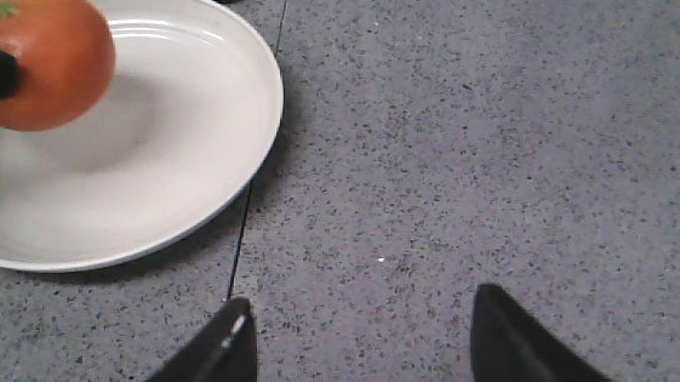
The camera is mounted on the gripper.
What is the separation between the fingertips and the plate at 97,192, in meters? Answer: 0.241
